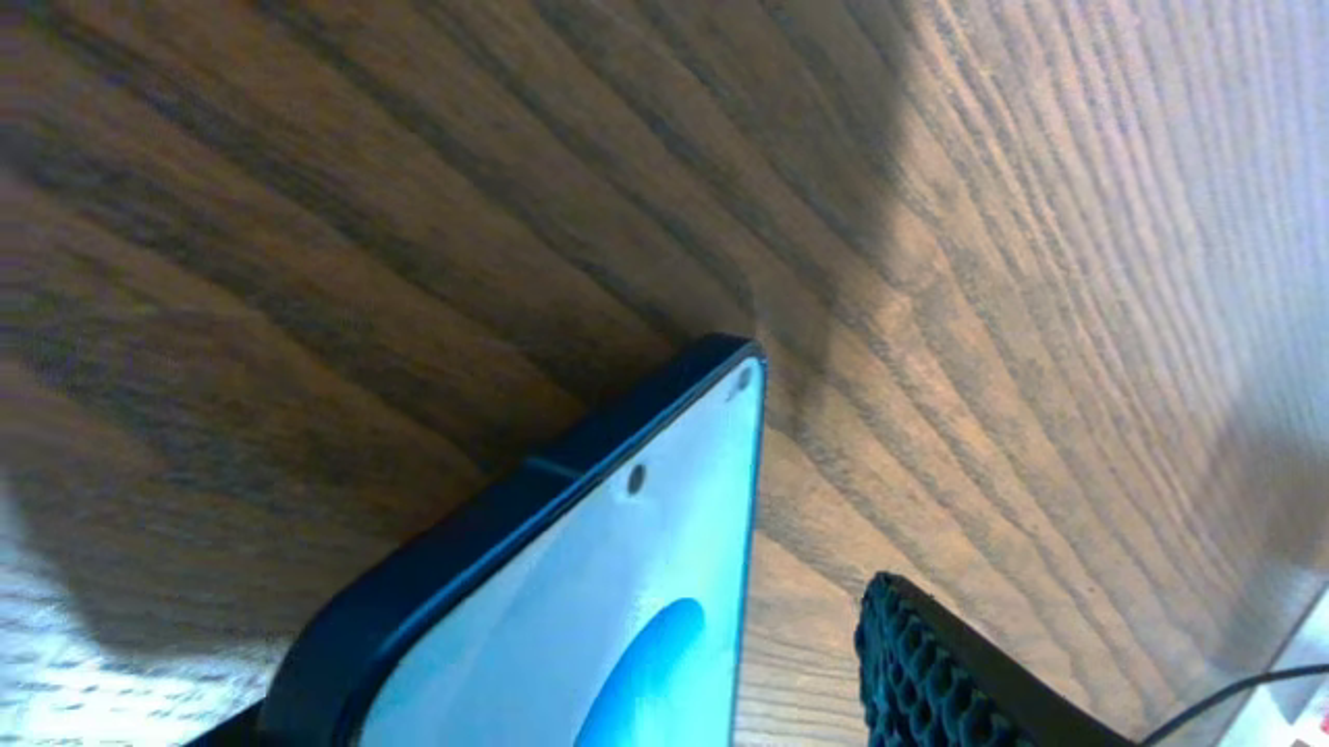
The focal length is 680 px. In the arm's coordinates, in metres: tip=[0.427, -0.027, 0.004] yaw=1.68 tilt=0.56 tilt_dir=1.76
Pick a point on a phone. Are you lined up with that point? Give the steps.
Phone: pixel (536, 629)
Spot straight below the gripper: (662, 612)
Gap right in the picture ≈ -0.022 m
Gap up in the picture ≈ 0.018 m (measured in the arm's xy plane; from this camera angle, the point appears below the landing spot)
Picture right, in the arm's axes = (cos(yaw), sin(yaw)) = (cos(1.68), sin(1.68)) = (-0.109, 0.994)
Picture up, in the arm's axes = (-sin(yaw), cos(yaw)) = (-0.994, -0.109)
Move = gap right * picture right + gap up * picture up = -0.022 * (-0.109, 0.994) + 0.018 * (-0.994, -0.109) = (-0.015, -0.024) m
Goal = tip + move = (0.427, -0.027) + (-0.015, -0.024) = (0.412, -0.051) m
Distance to move = sqrt((-0.015)^2 + (-0.024)^2) = 0.028 m
Lined up (within 0.02 m)? 0.028 >= 0.02, so no
